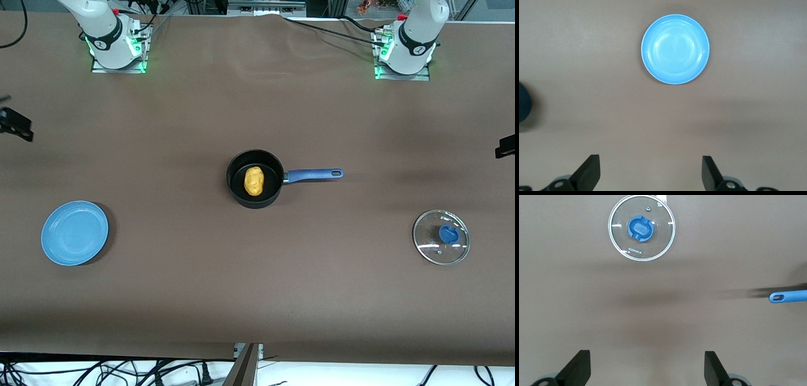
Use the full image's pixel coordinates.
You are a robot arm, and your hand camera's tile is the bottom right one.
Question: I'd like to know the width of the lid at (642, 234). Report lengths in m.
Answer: Looks like 0.167 m.

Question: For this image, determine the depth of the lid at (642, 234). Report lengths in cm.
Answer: Approximately 45.3 cm.

